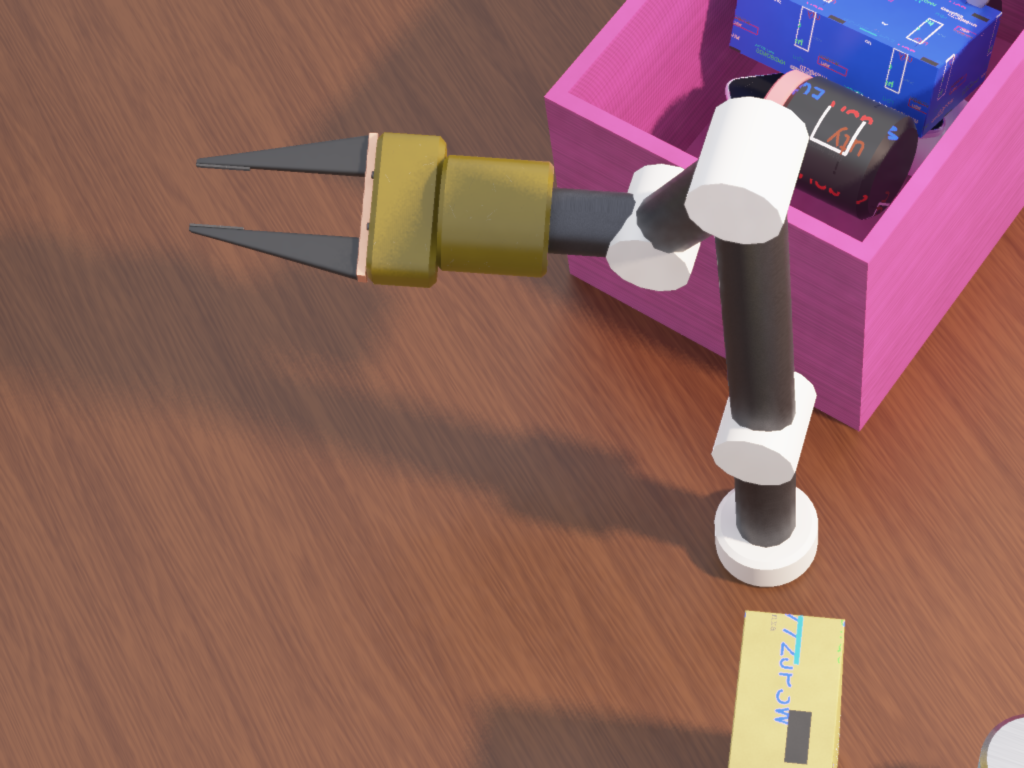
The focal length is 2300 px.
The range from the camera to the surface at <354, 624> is 1.64 m.
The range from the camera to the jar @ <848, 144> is 1.59 m.
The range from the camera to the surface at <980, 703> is 1.56 m.
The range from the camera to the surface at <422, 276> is 1.44 m.
